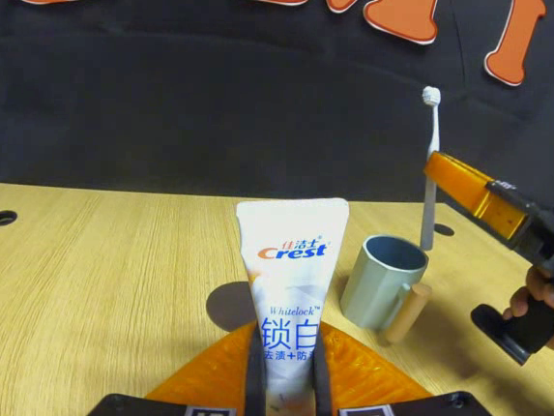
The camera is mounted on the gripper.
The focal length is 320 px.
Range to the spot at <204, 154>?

Somewhere near 54.6 cm.

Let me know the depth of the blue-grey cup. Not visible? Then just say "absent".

About 30.2 cm.

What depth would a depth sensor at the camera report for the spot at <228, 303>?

I'd say 34.0 cm.

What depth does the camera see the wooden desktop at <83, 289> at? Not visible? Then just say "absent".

Close to 30.4 cm.

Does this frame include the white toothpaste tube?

Yes

